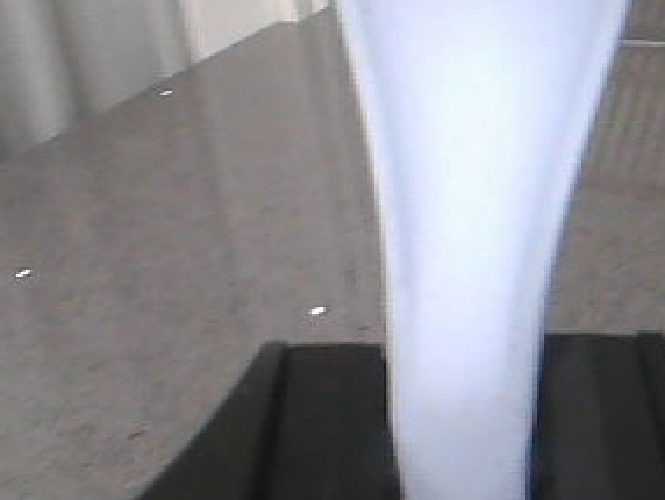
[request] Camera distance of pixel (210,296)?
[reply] 0.693 meters.
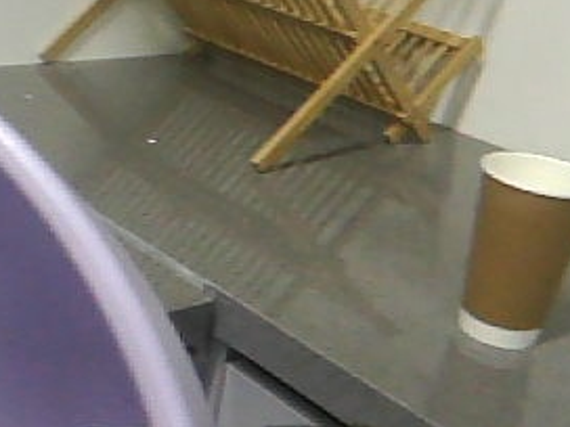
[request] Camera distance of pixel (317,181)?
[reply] 1.082 meters.
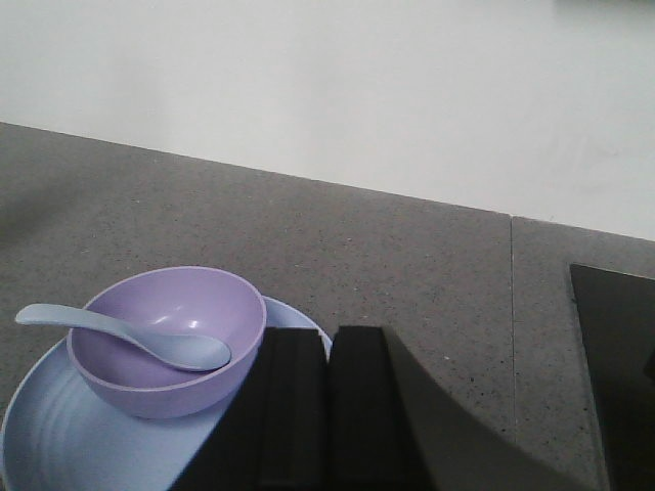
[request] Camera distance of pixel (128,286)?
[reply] 0.399 meters.
